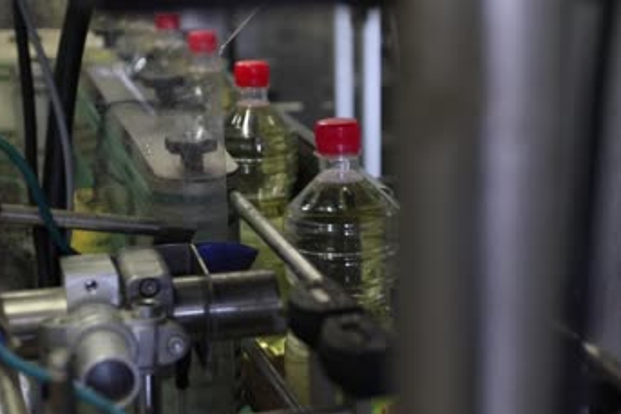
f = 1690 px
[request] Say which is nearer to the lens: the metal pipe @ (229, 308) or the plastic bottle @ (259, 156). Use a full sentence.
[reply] In the depth comparison of the metal pipe @ (229, 308) and the plastic bottle @ (259, 156), the closer one is the metal pipe.
